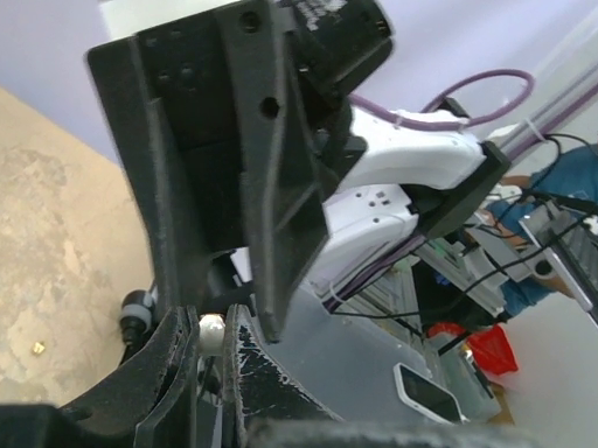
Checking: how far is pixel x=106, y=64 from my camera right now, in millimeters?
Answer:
184mm
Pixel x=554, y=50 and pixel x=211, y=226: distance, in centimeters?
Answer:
70.4cm
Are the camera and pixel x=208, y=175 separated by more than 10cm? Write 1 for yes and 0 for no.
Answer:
1
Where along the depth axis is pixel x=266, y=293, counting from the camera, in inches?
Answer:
6.1in
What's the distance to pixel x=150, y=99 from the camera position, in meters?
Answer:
0.184m
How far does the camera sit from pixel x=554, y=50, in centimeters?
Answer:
74.9cm
